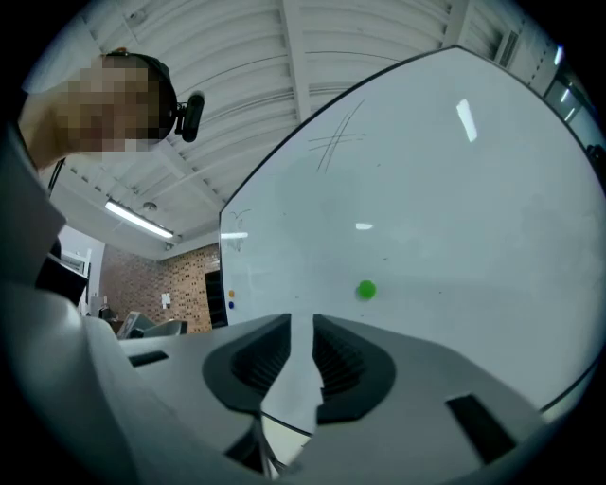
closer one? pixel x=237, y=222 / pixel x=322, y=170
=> pixel x=322, y=170
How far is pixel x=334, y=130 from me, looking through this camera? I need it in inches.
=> 12.2 in
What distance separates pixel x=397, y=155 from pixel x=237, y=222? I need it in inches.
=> 21.5 in
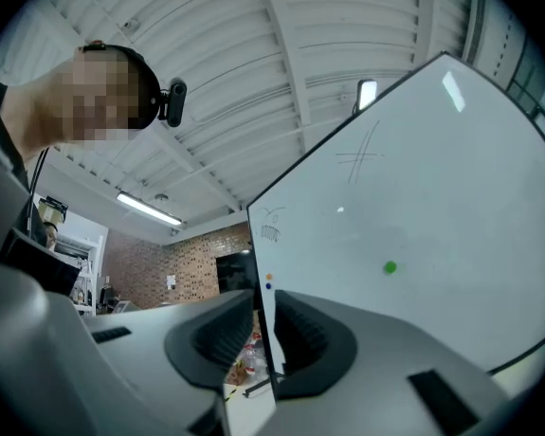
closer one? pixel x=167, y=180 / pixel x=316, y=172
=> pixel x=316, y=172
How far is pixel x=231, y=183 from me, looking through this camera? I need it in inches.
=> 95.7 in
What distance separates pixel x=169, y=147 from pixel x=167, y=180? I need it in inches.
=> 31.8 in
